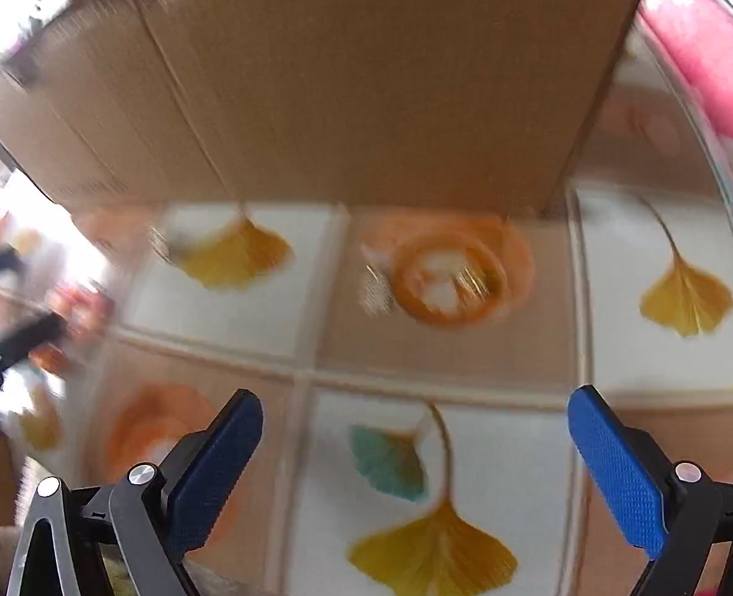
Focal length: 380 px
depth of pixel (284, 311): 186 millimetres
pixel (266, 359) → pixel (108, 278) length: 132 millimetres
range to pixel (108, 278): 207 millimetres
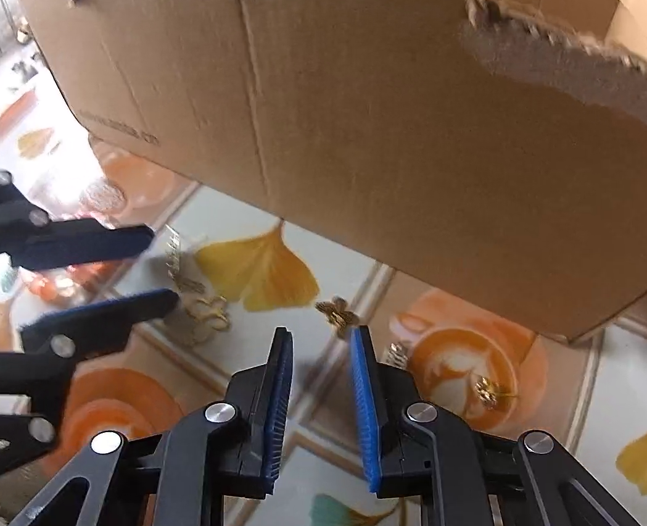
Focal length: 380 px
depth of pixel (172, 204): 182 millimetres
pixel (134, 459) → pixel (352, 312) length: 104 millimetres
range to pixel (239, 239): 172 millimetres
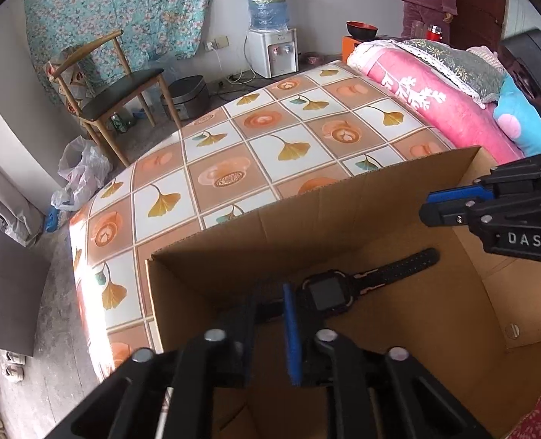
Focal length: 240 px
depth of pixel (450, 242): 218 millimetres
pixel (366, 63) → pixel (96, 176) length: 1320 millimetres
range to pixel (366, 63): 484 millimetres
